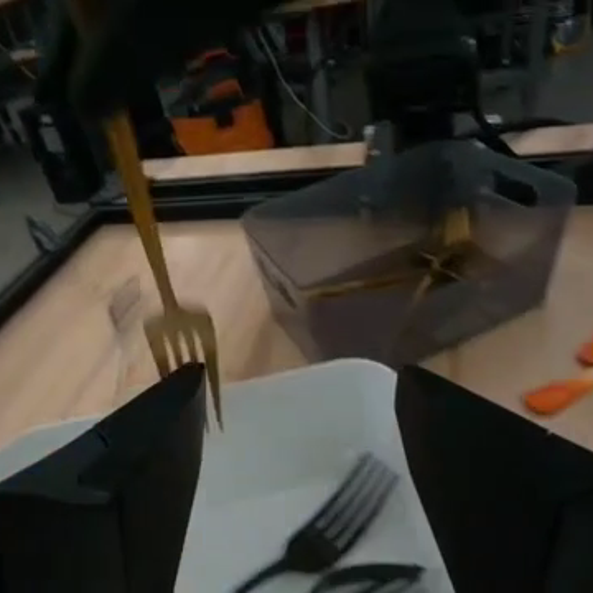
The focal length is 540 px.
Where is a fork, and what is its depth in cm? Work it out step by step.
Position in the image: (326, 537)
Edge pixels: (306, 524), (342, 558)
Apparent span = √((342 - 306)² + (558 - 524)²) = 50 px
Real span ≈ 2.4 cm
Distance from the camera = focal length · real span / apparent span = 540 · 2.4 / 50 = 25.9 cm
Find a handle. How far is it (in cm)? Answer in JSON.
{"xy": [117, 129], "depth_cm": 13.9}
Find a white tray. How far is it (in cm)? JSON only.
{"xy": [308, 414], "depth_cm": 26.2}
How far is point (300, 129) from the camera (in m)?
2.956
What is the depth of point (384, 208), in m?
0.464
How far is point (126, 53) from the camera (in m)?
0.127
